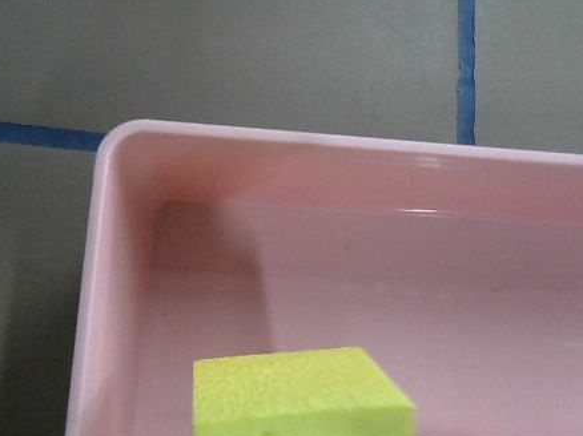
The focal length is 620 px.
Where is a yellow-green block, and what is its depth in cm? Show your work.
Pixel: (305, 416)
Endpoints: (193, 416), (414, 416)
Size in pixels = 414 − 193 = 221 px
Actual size ≈ 5.9 cm
Depth = focal length × actual size ÷ size in pixels = 620 × 5.9 ÷ 221 = 16.6 cm
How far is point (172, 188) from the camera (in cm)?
27.9
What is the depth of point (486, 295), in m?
0.31
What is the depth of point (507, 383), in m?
0.30
